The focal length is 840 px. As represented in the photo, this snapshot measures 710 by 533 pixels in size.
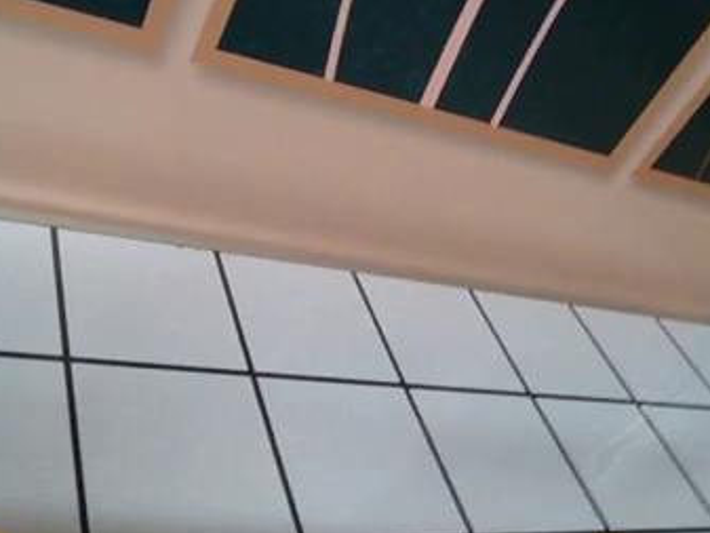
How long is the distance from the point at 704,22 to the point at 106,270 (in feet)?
1.350

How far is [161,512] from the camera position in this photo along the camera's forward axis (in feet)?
1.161

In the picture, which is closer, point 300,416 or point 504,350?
point 300,416

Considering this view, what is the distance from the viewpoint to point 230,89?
0.477m

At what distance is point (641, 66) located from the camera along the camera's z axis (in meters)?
0.568

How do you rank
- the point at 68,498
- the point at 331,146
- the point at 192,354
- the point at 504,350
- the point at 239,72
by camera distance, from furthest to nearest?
1. the point at 504,350
2. the point at 331,146
3. the point at 239,72
4. the point at 192,354
5. the point at 68,498

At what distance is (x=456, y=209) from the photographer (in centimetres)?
60.2

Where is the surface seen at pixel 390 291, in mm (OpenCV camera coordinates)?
(23, 17, 565)

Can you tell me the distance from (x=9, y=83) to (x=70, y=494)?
0.730 feet

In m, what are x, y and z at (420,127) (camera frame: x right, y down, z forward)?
(0.041, -0.089, 0.541)

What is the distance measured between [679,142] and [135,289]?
413 mm

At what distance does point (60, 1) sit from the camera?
41.0 cm

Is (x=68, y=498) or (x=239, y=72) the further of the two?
(x=239, y=72)

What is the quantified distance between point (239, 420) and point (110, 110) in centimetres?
18.8

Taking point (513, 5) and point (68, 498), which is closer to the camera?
point (68, 498)

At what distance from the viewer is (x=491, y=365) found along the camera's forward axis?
553 millimetres

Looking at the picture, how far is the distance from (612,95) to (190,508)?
0.394m

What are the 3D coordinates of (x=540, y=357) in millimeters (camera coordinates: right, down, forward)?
(127, 63, 590)

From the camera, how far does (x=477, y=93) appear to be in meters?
0.538

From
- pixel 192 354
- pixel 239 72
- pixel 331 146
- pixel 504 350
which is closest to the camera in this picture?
pixel 192 354

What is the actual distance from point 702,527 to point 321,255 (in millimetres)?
293

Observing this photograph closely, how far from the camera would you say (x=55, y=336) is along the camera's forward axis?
15.69 inches

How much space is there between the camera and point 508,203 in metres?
0.615
